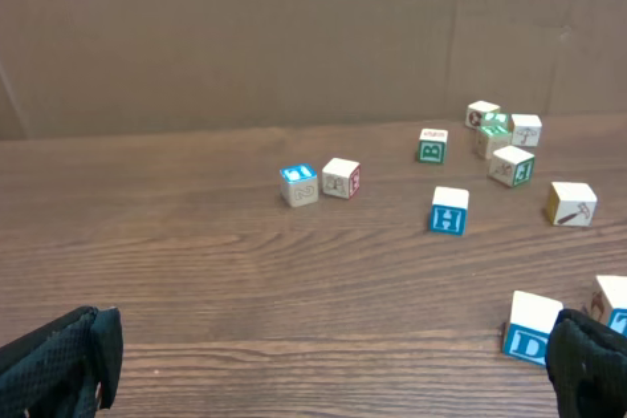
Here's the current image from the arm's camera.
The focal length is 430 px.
Prompt: In the camera image, which way does the gripper travel when it goes straight from the pale wooden alphabet cube seen at [341, 171] over to the lettered cube seen at [625, 309]: right or left?
Response: right

Prompt: Turn this picture upside down. Is the pale wooden alphabet cube seen at [341, 171] then on the right or left of the lettered cube seen at [625, 309]?
Response: right

